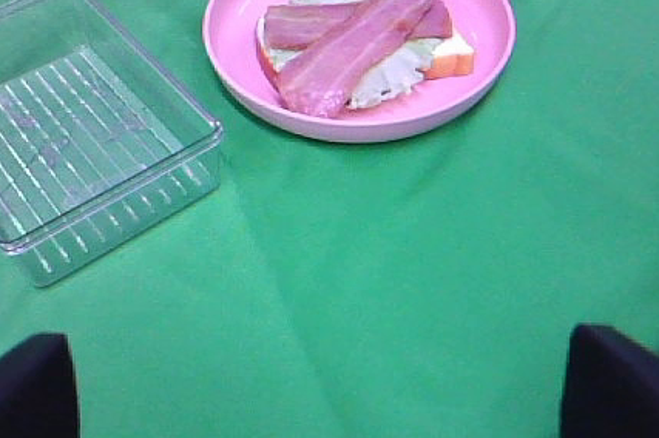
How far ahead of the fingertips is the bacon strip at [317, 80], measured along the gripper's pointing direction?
About 14.8in, forward only.
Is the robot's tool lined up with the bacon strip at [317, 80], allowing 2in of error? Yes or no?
yes
